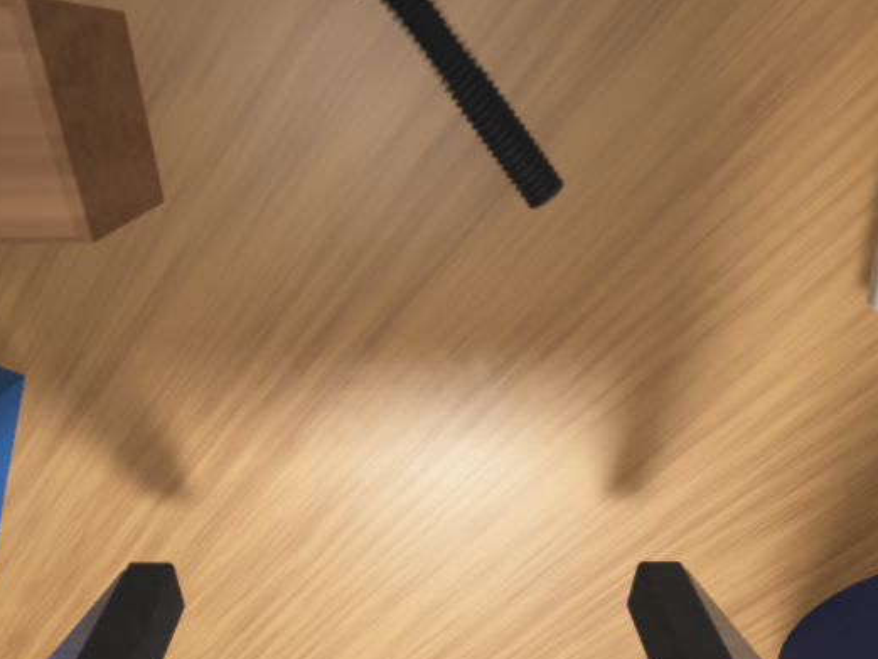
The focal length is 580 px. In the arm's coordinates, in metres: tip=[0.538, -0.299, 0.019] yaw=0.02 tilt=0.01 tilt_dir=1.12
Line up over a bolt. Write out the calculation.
Bolt: at (462, 80)
Going straight down, the gripper lands at: (407, 515)
Gap right in the image ≈ 0.008 m
Gap up in the image ≈ 0.077 m
Image right, in the arm's axes = (cos(yaw), sin(yaw)) = (cos(0.02), sin(0.02)) = (1.000, 0.020)
Image up, in the arm's axes = (-sin(yaw), cos(yaw)) = (-0.020, 1.000)
Move = gap right × image right + gap up × image up = 0.008 × (1.000, 0.020) + 0.077 × (-0.020, 1.000) = (0.006, 0.077) m
Goal = tip + move = (0.538, -0.299) + (0.006, 0.077) = (0.544, -0.222) m
Length of the move = √(0.006² + 0.077²) = 0.077 m
Lined up to begin with (within 0.02 m)? 0.077 ≥ 0.02, so no
